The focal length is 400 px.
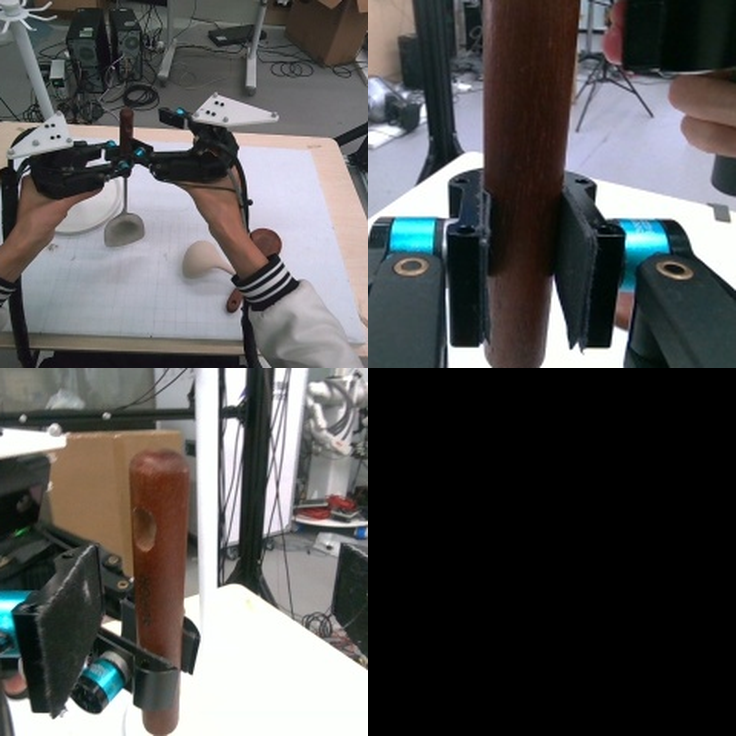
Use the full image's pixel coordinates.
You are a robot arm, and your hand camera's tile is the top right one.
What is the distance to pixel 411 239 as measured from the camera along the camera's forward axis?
0.266 feet

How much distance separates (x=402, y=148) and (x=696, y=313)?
2335mm

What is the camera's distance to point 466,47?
3.814 meters

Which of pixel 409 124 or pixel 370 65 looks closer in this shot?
pixel 409 124

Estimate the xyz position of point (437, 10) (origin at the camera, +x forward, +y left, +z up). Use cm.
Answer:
(128.0, 37.8, 57.6)

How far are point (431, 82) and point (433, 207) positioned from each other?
92.9 cm

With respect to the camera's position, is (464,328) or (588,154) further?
(588,154)

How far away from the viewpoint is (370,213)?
1.651 metres

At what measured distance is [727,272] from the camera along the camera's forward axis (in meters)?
0.515

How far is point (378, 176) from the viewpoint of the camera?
1.926 metres

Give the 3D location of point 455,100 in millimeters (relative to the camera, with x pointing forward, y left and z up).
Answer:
(2988, 735, 635)

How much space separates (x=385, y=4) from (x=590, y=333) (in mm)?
3528

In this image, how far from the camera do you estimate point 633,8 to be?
16.5cm

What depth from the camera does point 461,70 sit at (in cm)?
358.2

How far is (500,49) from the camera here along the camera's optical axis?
0.084m

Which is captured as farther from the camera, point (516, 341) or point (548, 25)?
point (516, 341)

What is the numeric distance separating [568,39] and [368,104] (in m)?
2.573

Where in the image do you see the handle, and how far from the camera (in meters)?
(529, 148), 0.089 meters
